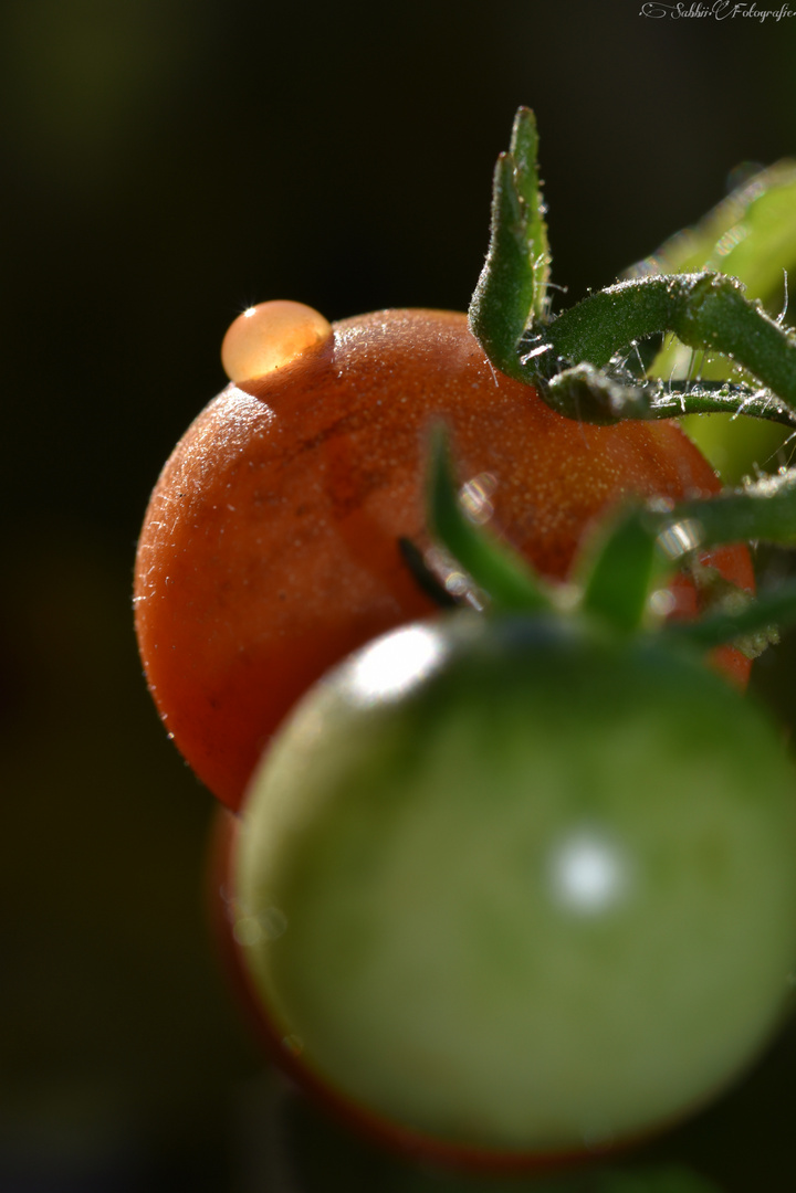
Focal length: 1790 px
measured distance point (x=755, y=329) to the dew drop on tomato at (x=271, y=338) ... 2.1 cm
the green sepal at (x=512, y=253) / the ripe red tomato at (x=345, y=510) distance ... 1.3 cm
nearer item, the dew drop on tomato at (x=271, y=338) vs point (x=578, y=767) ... point (x=578, y=767)
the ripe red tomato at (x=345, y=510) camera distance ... 7.2 cm
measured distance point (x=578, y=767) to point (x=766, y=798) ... 0.7 cm
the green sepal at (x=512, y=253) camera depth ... 7.5 cm
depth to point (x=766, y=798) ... 5.8 cm
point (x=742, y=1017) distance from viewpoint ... 5.8 cm
